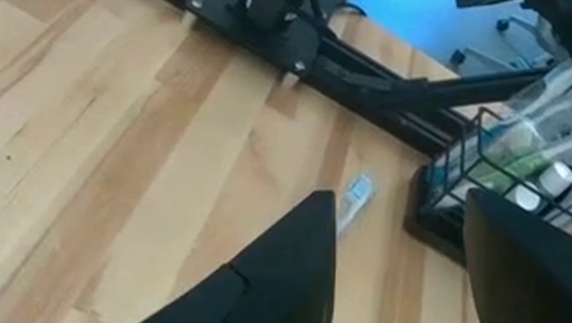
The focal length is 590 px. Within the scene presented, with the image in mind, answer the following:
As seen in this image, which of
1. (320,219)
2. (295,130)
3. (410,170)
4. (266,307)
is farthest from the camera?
(410,170)

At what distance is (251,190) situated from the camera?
0.45m

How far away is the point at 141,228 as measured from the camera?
388 mm

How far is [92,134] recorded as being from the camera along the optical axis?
41.6cm

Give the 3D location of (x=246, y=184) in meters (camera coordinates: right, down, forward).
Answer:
(-0.028, 0.017, 0.450)

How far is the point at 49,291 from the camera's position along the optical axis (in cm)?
34.0

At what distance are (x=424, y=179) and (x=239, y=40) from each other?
0.21 metres

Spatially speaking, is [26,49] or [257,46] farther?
[257,46]

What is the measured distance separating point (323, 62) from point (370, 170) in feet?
0.38

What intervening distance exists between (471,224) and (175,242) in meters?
0.31

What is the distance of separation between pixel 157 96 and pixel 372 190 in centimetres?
19.4

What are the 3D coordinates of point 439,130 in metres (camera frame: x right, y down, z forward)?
(0.157, -0.031, 0.584)

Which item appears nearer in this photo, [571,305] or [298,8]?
[571,305]

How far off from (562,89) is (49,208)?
35.2 cm

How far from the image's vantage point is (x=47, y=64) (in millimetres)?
436

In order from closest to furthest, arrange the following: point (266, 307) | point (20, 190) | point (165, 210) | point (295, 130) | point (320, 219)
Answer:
point (266, 307), point (320, 219), point (20, 190), point (165, 210), point (295, 130)

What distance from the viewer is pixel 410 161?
0.56 metres

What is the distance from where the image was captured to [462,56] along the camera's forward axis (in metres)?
2.57

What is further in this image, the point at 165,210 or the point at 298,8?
the point at 298,8

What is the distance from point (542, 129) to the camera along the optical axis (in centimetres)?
40.4

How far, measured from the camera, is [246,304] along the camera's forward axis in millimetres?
66

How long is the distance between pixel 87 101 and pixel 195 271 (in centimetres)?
14.7

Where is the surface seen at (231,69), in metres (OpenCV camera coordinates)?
(-0.047, -0.083, 0.528)
